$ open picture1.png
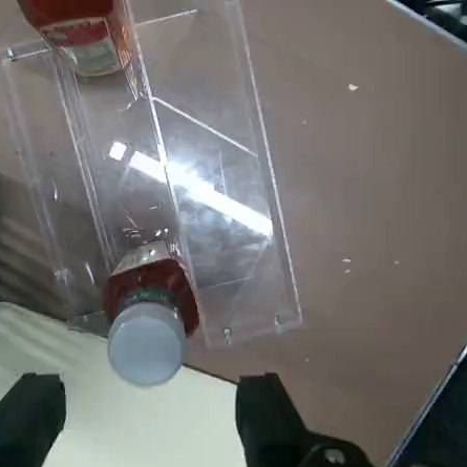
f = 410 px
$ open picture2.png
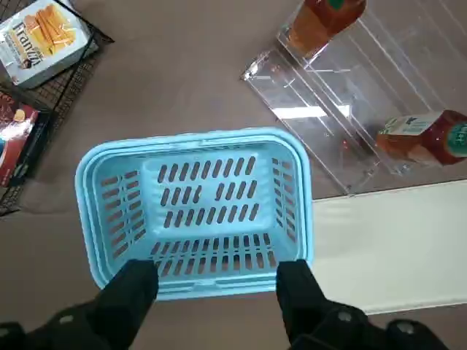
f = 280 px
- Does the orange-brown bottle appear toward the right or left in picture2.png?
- right
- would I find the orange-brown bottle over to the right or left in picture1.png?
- left
